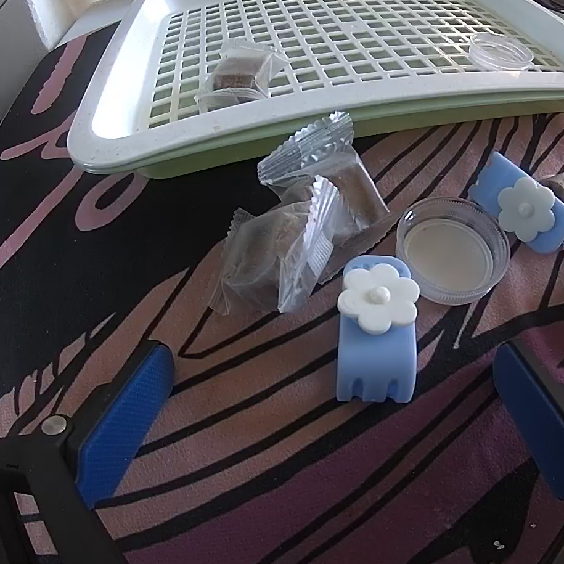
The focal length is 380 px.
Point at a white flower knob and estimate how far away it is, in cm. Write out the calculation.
Pixel: (378, 299)
Edges: (338, 298), (417, 298)
Span in pixels = 417 − 338 = 79 px
True span ≈ 2.2 cm
Distance from the camera = focal length × true span ÷ span in pixels = 380 × 2.2 ÷ 79 = 10.6 cm
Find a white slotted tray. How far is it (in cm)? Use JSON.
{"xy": [375, 34], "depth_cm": 22.4}
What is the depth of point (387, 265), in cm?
10.8
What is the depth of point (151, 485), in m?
0.09
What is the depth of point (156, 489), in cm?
8.6
